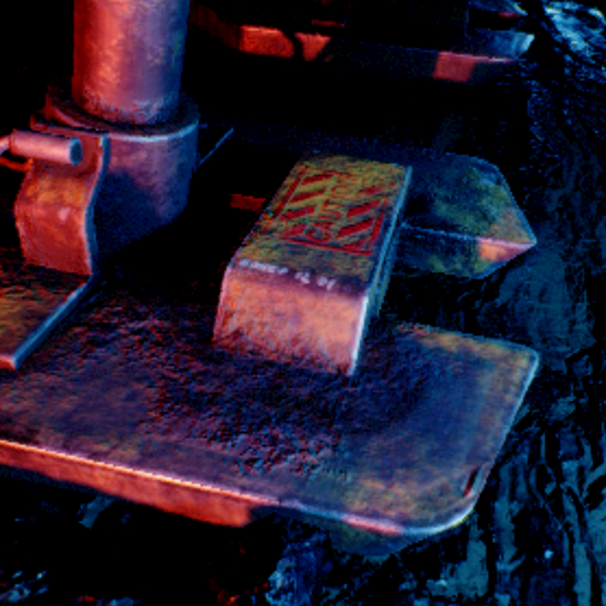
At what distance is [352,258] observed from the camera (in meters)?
1.70

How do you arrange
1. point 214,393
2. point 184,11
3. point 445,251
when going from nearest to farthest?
point 214,393, point 184,11, point 445,251

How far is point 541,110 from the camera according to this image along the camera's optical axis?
3.53 meters

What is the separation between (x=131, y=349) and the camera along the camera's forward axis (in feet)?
5.34

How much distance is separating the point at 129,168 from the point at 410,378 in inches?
34.7

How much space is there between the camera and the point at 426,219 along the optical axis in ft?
7.14

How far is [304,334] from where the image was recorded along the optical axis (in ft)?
5.28

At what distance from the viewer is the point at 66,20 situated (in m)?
4.06

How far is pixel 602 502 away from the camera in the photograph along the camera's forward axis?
148cm

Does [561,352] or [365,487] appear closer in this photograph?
[365,487]

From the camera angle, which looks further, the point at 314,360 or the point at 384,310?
the point at 384,310

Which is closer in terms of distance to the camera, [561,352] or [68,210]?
[68,210]

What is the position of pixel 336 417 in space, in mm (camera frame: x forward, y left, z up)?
(1480, -77, -240)

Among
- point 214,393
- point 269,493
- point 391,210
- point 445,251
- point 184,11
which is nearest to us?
point 269,493

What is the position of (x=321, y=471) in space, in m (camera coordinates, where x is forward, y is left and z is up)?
(1.36, -0.04, -0.33)

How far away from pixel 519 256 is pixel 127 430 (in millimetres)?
1450

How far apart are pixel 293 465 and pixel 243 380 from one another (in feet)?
0.85

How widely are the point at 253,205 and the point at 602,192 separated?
1.52 metres

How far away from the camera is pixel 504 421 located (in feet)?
4.87

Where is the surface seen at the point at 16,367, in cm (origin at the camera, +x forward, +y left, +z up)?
(156, 60, -13)

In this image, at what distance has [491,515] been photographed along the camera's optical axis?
1.44m

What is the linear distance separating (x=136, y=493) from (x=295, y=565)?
382 millimetres

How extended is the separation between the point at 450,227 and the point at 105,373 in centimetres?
112
